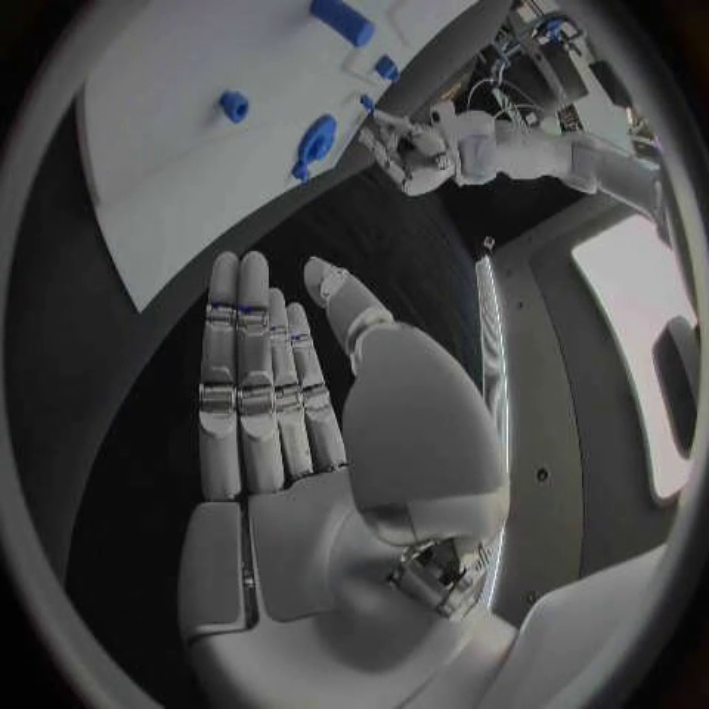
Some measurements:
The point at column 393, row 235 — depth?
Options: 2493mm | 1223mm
1223mm
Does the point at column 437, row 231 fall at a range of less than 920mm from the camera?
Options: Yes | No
No
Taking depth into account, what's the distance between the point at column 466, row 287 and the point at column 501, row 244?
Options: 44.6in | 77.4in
44.6in
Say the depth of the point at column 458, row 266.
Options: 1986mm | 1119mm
1986mm
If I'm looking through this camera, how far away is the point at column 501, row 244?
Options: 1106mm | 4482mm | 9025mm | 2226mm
2226mm
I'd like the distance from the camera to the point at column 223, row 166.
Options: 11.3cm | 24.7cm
11.3cm
